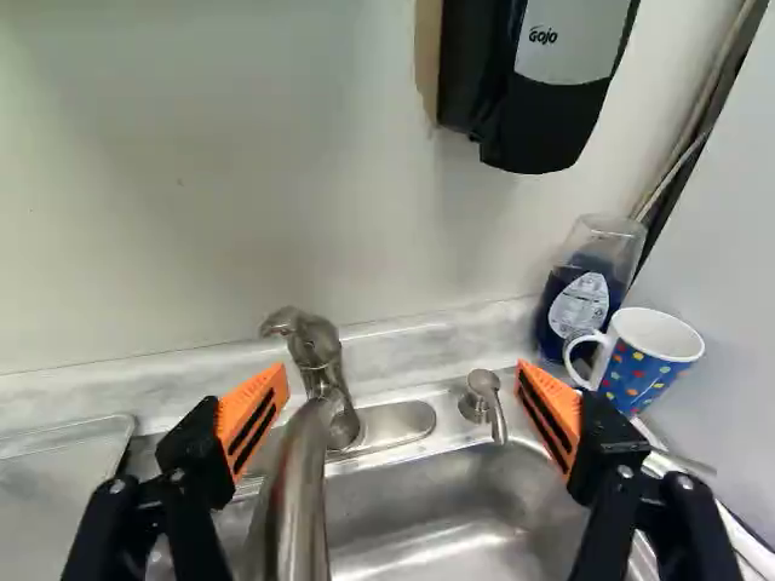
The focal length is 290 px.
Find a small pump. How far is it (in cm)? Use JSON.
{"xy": [484, 400], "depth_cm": 37.5}
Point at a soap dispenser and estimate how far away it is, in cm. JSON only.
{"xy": [538, 91], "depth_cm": 19.8}
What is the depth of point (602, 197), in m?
0.373
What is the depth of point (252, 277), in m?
0.338
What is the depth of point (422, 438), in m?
0.378
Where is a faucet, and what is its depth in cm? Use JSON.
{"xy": [298, 484], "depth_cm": 15.0}
